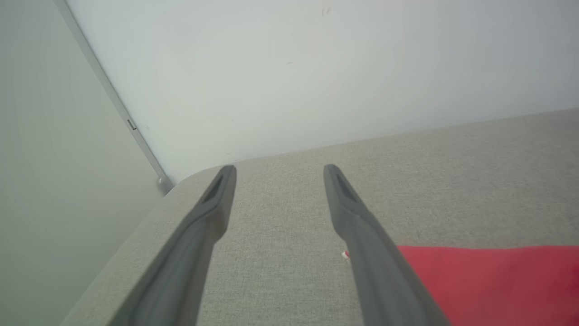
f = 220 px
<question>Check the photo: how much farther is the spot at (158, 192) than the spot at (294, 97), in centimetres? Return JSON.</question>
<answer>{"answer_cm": 18.7}</answer>
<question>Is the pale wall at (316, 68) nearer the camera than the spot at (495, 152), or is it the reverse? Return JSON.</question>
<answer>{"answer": "spot at (495, 152)"}</answer>
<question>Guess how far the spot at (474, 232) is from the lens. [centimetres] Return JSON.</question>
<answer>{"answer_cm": 21.6}</answer>
